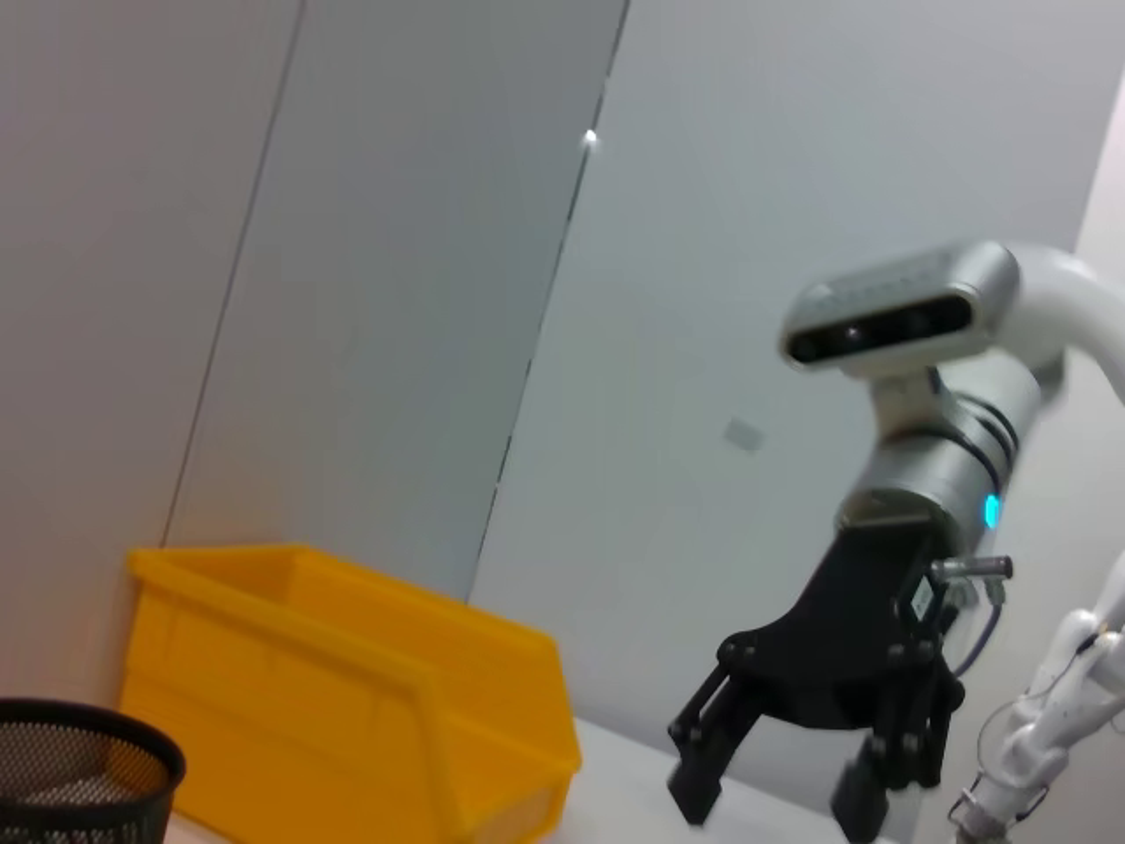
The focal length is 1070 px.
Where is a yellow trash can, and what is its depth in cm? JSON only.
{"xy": [341, 704], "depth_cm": 49.2}
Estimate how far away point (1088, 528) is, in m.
2.208
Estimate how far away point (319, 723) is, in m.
0.497
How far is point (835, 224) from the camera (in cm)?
86.2
